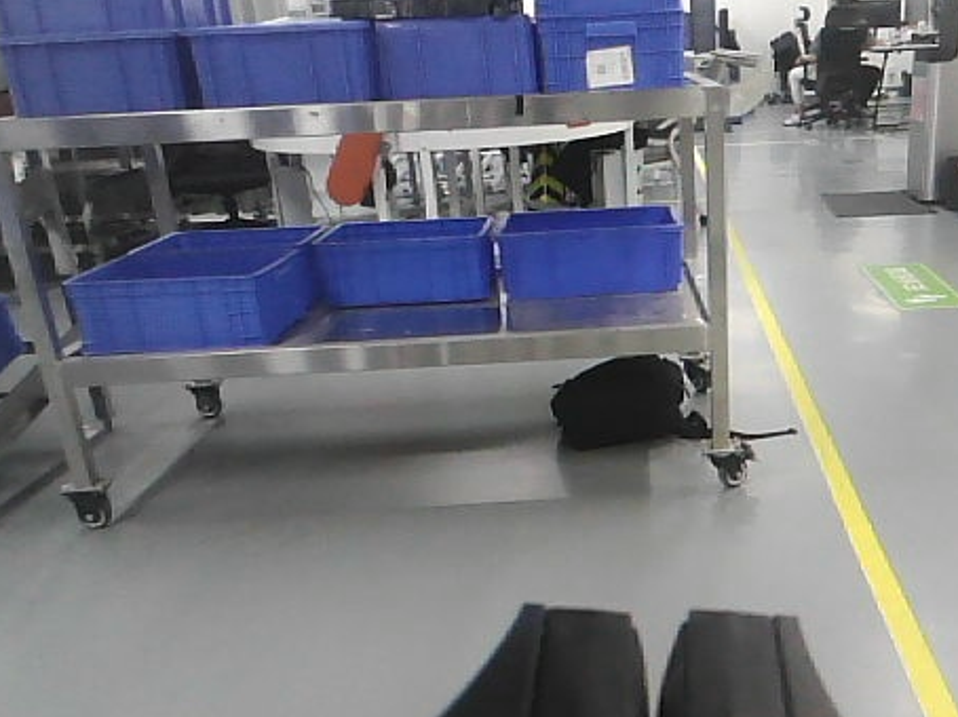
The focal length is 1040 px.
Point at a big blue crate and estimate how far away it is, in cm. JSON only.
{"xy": [596, 252], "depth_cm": 249.8}
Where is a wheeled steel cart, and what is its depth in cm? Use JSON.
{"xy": [70, 372], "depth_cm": 216.3}
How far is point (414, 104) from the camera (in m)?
2.019
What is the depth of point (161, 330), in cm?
221.9
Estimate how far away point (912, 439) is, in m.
2.549
